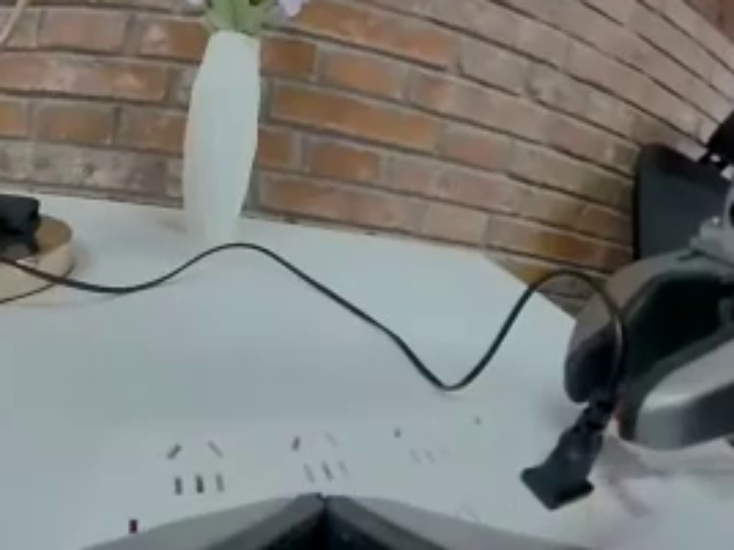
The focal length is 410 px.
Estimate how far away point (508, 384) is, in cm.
26.4
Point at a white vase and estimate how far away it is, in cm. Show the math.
Position in the image: (225, 127)
Edge pixels: (184, 134), (255, 142)
Apparent size = √((255 - 184)² + (142 - 134)²) = 71 px
True size ≈ 7.2 cm
Depth = focal length × true size / apparent size = 410 × 7.2 / 71 = 41.6 cm
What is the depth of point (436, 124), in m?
0.55
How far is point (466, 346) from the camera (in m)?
0.31
